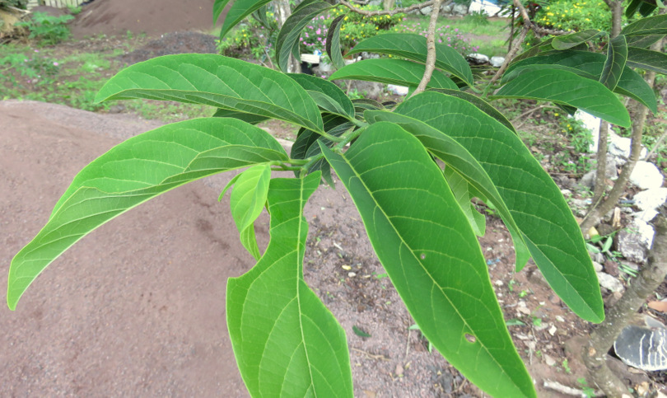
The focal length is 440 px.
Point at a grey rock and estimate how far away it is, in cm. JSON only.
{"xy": [636, 241], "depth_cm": 200.1}
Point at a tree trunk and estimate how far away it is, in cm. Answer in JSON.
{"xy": [627, 166], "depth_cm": 166.6}
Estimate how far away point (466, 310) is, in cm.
52.3
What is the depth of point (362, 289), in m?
1.84
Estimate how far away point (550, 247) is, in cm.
58.5
